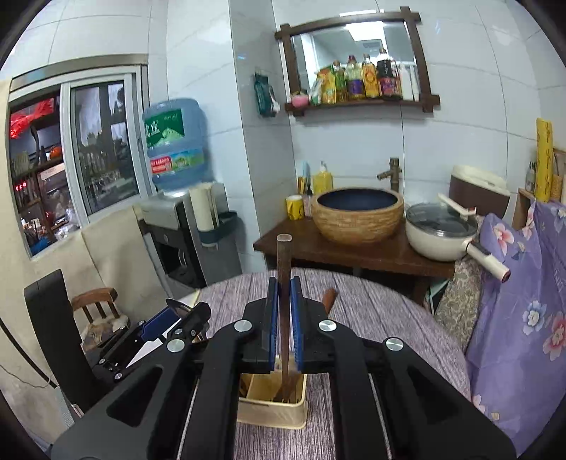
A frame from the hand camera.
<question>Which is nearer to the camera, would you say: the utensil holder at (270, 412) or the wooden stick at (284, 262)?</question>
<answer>The wooden stick.</answer>
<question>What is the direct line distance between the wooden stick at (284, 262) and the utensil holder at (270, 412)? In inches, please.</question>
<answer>~9.1 in.</answer>
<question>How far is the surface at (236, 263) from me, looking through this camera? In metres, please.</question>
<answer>~1.092 m.</answer>
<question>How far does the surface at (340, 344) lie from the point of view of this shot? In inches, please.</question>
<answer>~2.6 in.</answer>
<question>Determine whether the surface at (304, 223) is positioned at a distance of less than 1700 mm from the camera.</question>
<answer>Yes.</answer>
